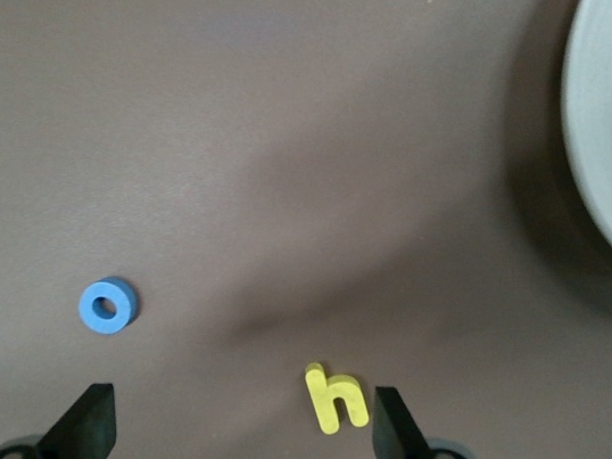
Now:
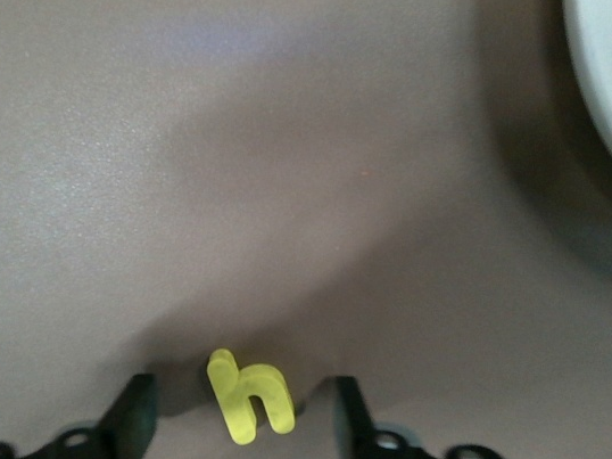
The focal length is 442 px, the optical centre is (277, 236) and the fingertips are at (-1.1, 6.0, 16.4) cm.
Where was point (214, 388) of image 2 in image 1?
[310, 391]
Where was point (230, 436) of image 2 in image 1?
[320, 428]
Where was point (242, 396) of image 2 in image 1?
[330, 397]
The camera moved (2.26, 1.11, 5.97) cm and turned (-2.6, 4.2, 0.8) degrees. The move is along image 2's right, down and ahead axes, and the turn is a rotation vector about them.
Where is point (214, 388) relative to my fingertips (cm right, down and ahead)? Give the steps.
Same point in image 1: (310, 391)
Lens distortion: small
Without the rotation = (310, 391) rotated by (2.6, -4.2, -0.8) degrees = (279, 368)
Disparity in x = 279 - 214 = 65 px
Pixels from centre = 279 - 277 = 2 px
Depth = (focal length * move right - pixels from centre * move ahead) / disparity = (442 * 2.26 - 2 * 5.97) / 65 = (998.92 - 11.94) / 65 = 986.98 / 65 = 15.2 cm
Right of the camera = (x - centre x) * depth / focal length = (214 - 277) * 15.2 / 442 = -2.2 cm
Down from the camera = (y - centre y) * depth / focal length = (388 - 236) * 15.2 / 442 = 5.2 cm
From the fingertips = (right, down, depth) - fingertips = (-2.2, 5.2, 15.2) - (-1.1, 6.0, 16.4) = (-1.1, -0.8, -1.2) cm
Would the fingertips close on that exact spot? yes
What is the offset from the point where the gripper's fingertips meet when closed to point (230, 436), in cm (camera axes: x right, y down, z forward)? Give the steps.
Same point in image 1: (320, 428)
Lens distortion: small
Without the rotation = (320, 428) rotated by (2.6, -4.2, -0.8) degrees = (289, 403)
Disparity in x = 289 - 230 = 59 px
Pixels from centre = 289 - 277 = 12 px
Depth = (focal length * move right - pixels from centre * move ahead) / disparity = (442 * 2.26 - 12 * 5.97) / 59 = (998.92 - 71.64) / 59 = 927.28 / 59 = 15.7 cm
Right of the camera = (x - centre x) * depth / focal length = (230 - 277) * 15.7 / 442 = -1.7 cm
Down from the camera = (y - centre y) * depth / focal length = (436 - 236) * 15.7 / 442 = 7.1 cm
From the fingertips = (right, down, depth) - fingertips = (-1.7, 7.1, 15.7) - (-1.1, 6.0, 16.4) = (-0.6, 1.1, -0.7) cm
Would the fingertips close on that exact spot? maybe
